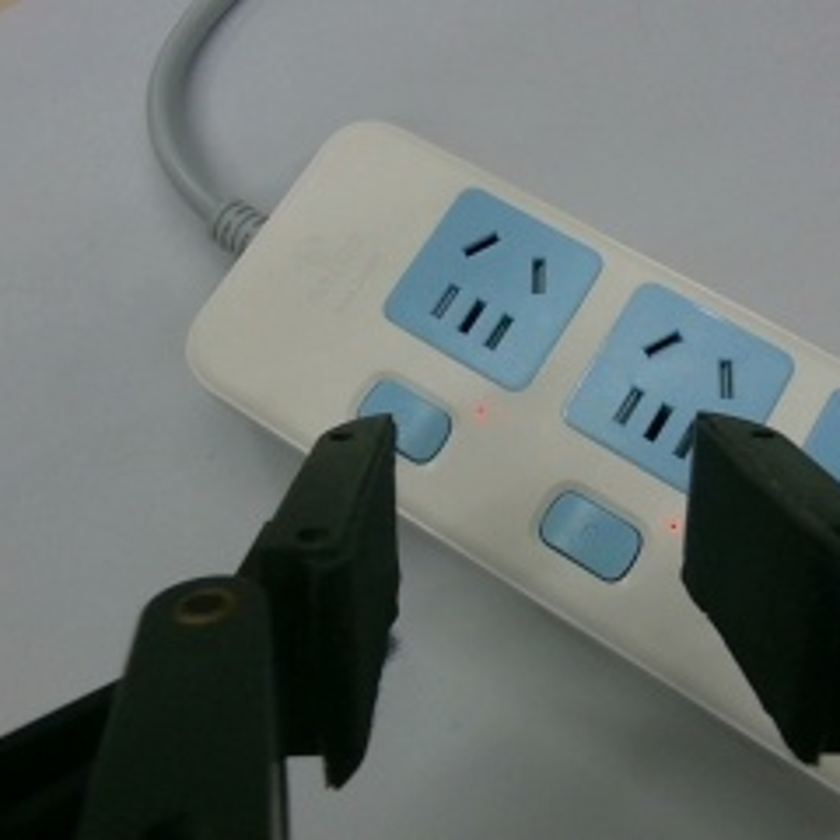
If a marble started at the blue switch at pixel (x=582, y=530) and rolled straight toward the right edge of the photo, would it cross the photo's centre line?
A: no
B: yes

A

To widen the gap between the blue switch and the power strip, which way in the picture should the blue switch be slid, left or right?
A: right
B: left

A

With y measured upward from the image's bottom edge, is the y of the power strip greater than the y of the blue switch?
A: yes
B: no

A

